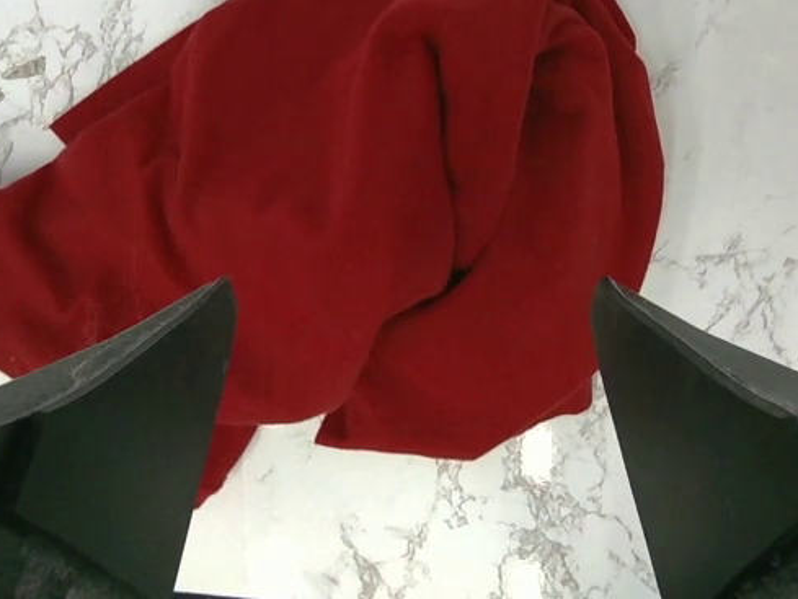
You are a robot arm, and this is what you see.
<question>What is the distance between the camera and the red cloth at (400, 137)? In centimeters, please.</question>
<answer>around 23 centimeters</answer>
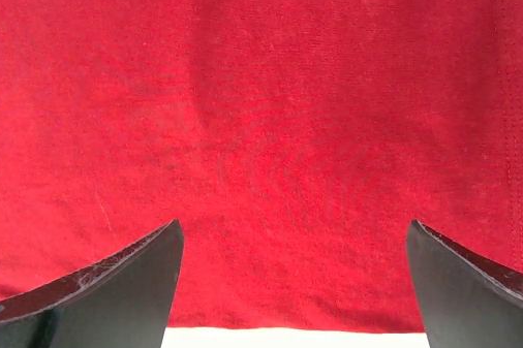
<question>What is the distance between the camera and the red cloth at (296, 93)? In centimeters, please.</question>
<answer>around 21 centimeters</answer>
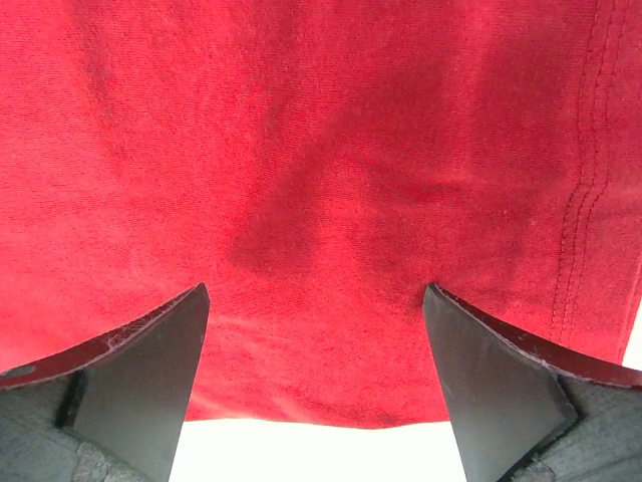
<question>What is the distance between the camera and the red cloth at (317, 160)? In centimeters, please.</question>
<answer>around 13 centimeters</answer>
